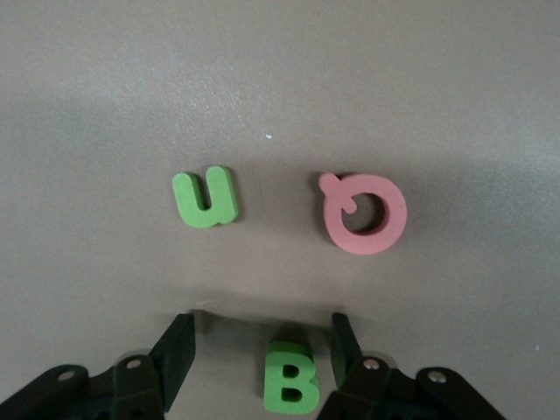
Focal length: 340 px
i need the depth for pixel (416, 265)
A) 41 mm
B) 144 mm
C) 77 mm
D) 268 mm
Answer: B)
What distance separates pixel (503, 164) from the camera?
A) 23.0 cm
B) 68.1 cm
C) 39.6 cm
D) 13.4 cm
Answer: D)
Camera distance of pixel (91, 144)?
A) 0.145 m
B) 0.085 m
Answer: A)
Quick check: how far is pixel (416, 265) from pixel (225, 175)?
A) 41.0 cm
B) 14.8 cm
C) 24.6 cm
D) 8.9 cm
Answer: D)
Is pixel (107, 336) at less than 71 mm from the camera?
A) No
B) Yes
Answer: A)
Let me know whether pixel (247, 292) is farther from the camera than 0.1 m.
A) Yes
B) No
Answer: A)
